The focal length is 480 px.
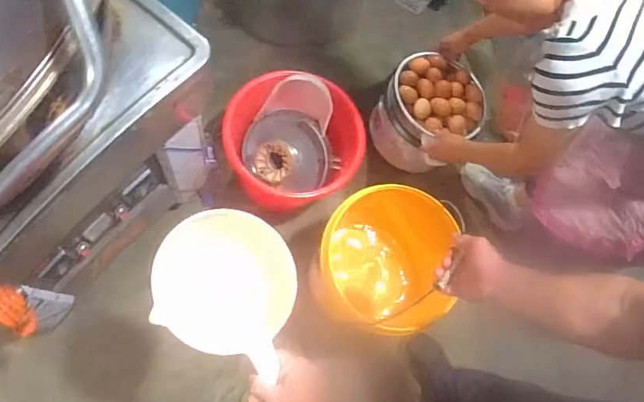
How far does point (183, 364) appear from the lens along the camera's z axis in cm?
112.1

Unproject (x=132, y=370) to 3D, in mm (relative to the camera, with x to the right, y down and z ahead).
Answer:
(-482, 429, 1108)

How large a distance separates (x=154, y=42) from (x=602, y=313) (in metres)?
0.74

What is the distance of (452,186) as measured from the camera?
4.945ft

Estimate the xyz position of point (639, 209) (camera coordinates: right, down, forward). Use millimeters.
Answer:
(602, -7, 765)

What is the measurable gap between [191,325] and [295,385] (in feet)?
0.43

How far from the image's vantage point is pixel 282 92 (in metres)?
1.17

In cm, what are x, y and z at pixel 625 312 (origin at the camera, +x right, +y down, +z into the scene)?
(39.9, 12.6, 52.3)

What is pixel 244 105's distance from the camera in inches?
43.77

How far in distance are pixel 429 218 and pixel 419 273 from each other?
17.8 centimetres

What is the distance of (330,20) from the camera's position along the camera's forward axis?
1.49 meters

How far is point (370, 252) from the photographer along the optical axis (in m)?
1.30

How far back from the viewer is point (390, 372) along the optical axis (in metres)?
1.25

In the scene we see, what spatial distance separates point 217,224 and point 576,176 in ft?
2.83

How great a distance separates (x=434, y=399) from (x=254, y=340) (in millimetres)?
912

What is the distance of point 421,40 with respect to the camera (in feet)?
5.24

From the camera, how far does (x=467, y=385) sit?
3.708 feet
